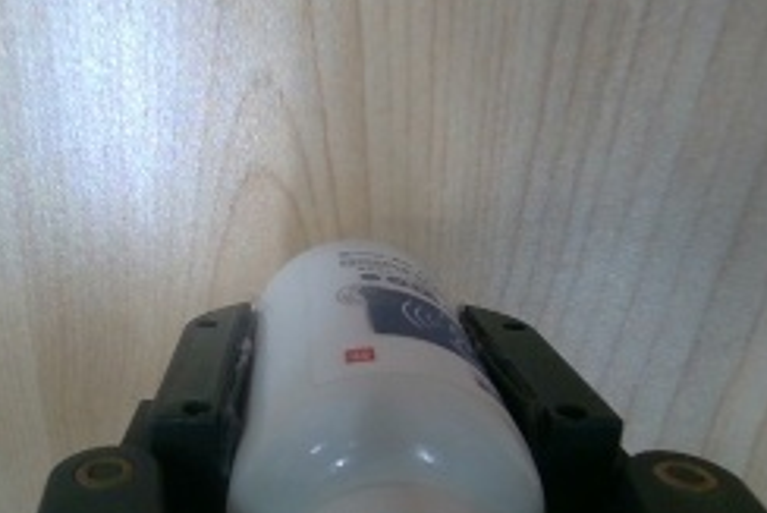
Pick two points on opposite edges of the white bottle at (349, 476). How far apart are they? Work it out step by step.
Physical size: about 3.1 cm
Edges: (234, 476), (535, 476)
Size in the image = 535 - 234 = 301 px
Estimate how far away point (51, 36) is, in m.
0.112
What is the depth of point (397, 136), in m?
0.116
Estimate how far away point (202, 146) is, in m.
0.119
